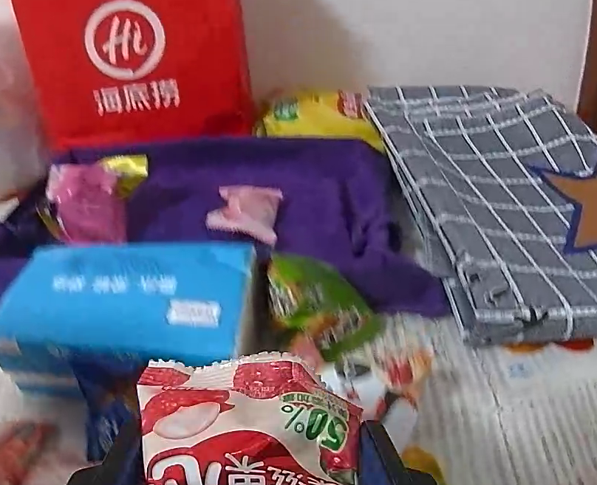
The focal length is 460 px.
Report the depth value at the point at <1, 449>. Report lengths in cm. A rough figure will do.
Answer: 18 cm.
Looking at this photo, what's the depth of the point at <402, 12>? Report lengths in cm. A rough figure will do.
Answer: 50 cm.
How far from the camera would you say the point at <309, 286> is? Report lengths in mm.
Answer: 236 mm.
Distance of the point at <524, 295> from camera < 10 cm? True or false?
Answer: False.
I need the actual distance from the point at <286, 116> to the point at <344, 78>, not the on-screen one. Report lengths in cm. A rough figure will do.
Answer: 12 cm.
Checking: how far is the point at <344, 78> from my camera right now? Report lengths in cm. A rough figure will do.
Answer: 54 cm.
